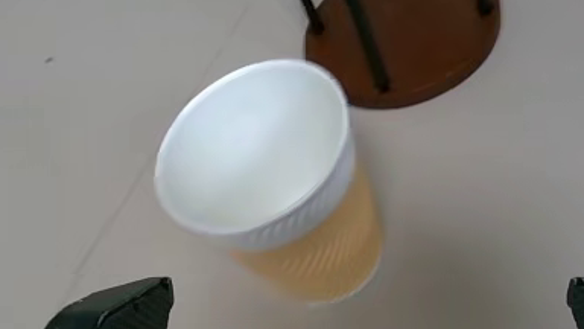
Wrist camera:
<question>Is the cup at pixel x=260, y=172's width under 5 in?
a. No
b. Yes</question>
<answer>b.</answer>
